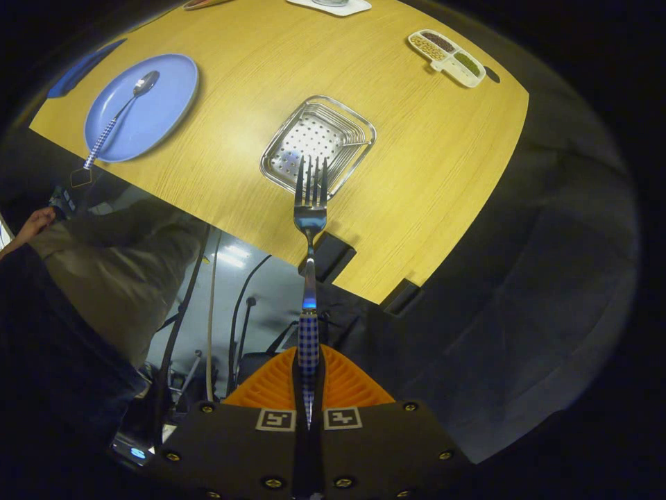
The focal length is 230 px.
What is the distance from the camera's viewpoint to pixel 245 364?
33.51 inches

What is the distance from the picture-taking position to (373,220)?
13.15 inches

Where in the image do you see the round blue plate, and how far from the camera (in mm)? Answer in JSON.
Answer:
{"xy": [166, 111], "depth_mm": 181}

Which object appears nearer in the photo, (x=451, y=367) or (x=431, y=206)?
(x=431, y=206)

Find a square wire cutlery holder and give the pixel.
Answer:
[318,144]

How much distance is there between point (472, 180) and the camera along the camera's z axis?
336 mm

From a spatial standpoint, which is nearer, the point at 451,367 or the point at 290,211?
the point at 290,211

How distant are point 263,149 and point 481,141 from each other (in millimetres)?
370

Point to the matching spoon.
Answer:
[118,116]

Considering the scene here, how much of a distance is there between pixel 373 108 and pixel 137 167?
34.6cm

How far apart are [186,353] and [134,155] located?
5.831 feet

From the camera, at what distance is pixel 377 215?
1.089 ft

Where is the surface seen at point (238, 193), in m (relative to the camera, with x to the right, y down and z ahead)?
(-0.124, -0.088, 0.275)

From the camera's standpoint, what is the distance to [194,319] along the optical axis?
123.2 cm

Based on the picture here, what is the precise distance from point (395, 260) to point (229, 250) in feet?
3.320

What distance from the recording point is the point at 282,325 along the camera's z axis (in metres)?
1.465

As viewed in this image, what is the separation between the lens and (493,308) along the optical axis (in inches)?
21.24

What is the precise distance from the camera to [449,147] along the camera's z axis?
300 millimetres

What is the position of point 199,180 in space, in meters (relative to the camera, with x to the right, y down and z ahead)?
(-0.174, -0.108, 0.252)

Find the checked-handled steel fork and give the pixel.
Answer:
[310,208]

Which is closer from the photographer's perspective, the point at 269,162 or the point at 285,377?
the point at 285,377
